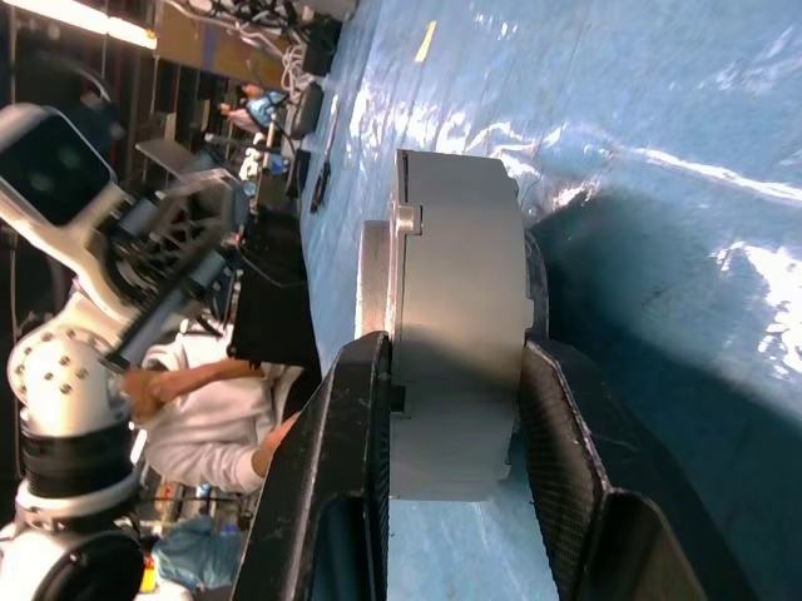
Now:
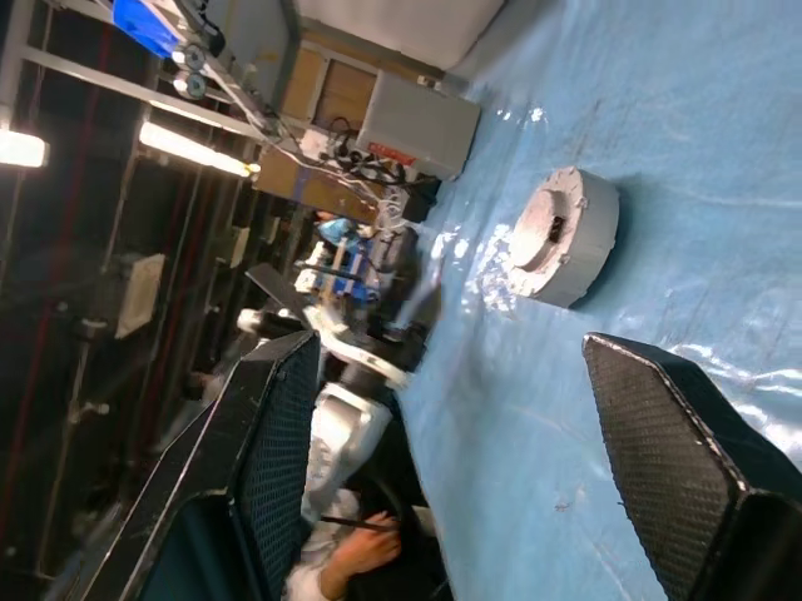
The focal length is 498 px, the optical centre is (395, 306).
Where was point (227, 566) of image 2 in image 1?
on the gripper
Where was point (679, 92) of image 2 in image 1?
out of view
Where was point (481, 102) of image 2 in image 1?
out of view
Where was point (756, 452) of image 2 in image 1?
on the gripper
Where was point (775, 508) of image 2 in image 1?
on the gripper
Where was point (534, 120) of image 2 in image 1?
out of view
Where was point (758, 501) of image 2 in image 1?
on the gripper
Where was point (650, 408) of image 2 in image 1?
on the gripper
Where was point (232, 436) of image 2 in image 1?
on the gripper
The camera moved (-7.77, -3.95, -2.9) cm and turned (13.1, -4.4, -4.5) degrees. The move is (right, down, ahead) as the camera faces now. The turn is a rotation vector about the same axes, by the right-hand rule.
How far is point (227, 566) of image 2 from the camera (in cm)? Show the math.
Same point in image 1: it moves with the camera, so can't triangulate
Depth ≈ 6.4 cm
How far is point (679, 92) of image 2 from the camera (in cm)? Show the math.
Same point in image 1: out of view, so can't triangulate
Depth ≈ 28.4 cm
